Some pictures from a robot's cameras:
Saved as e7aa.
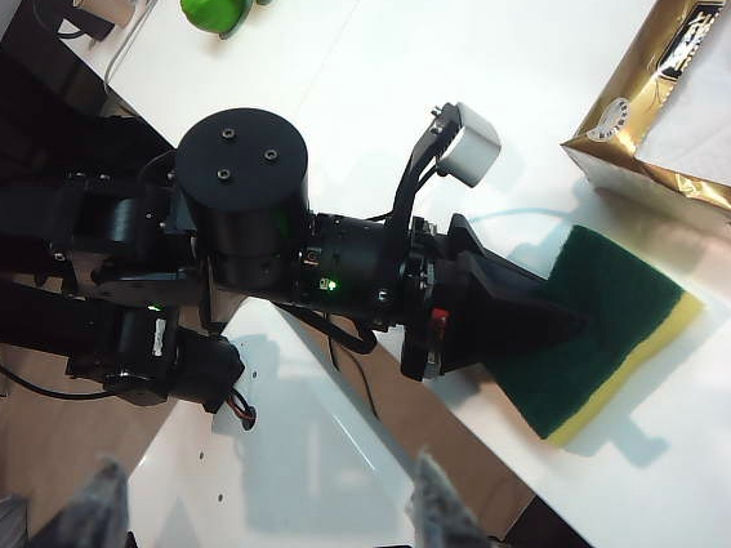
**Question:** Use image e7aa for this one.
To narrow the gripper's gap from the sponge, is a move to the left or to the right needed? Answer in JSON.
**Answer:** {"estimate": "right"}

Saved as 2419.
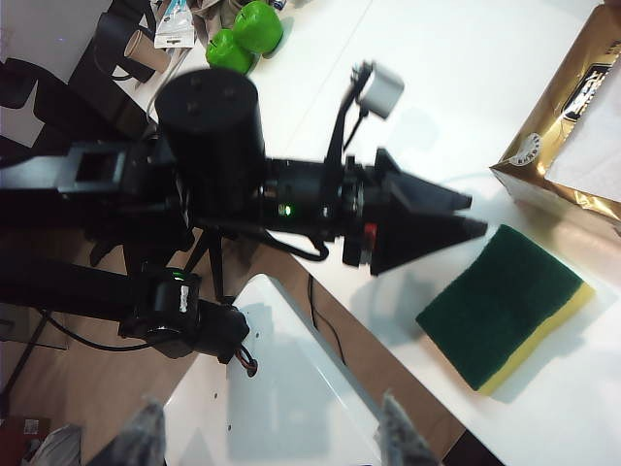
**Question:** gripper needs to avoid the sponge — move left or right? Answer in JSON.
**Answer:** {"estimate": "left"}

